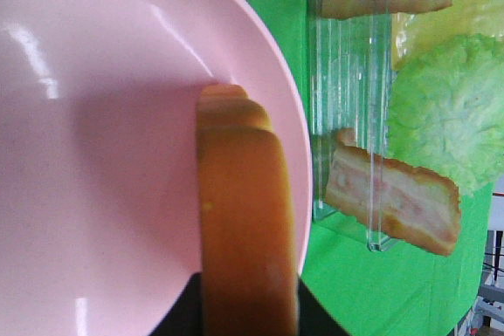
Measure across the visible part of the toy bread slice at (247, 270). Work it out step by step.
Physical size ≈ 1.8 cm
Endpoints: (203, 272), (294, 269)
Size in the image = sqrt((294 - 203)^2 + (272 - 269)^2) = 91 px
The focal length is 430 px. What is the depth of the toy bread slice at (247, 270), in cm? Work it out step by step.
Depth = focal length * physical size / size in the image = 430 * 1.8 / 91 = 8.5 cm
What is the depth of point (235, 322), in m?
0.08
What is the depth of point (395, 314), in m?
0.42
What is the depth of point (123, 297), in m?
0.18
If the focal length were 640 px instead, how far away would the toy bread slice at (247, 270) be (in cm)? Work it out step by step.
Depth = focal length * physical size / size in the image = 640 * 1.8 / 91 = 12.7 cm
